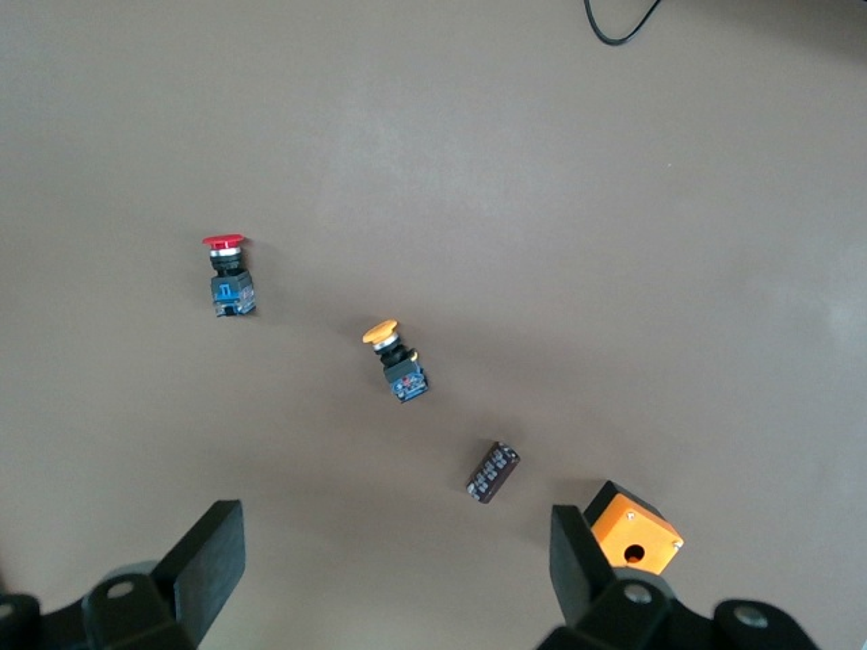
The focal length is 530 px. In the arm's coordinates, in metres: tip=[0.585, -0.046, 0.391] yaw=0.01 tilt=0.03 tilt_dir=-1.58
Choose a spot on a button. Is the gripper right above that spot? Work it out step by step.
Button: at (228, 279)
Going straight down, the gripper lands at: (423, 329)
Error right in the image ≈ -0.187 m
Error up in the image ≈ 0.057 m
Image right, in the arm's axes = (cos(yaw), sin(yaw)) = (cos(0.01), sin(0.01)) = (1.000, 0.010)
Image up, in the arm's axes = (-sin(yaw), cos(yaw)) = (-0.010, 1.000)
Move = error right × image right + error up × image up = -0.187 × (1.000, 0.010) + 0.057 × (-0.010, 1.000) = (-0.188, 0.055) m
Goal = tip + move = (0.585, -0.046) + (-0.188, 0.055) = (0.397, 0.009) m
Length of the move = √((-0.188)² + 0.055²) = 0.196 m
Lined up (within 0.02 m)? 0.196 ≥ 0.02, so no
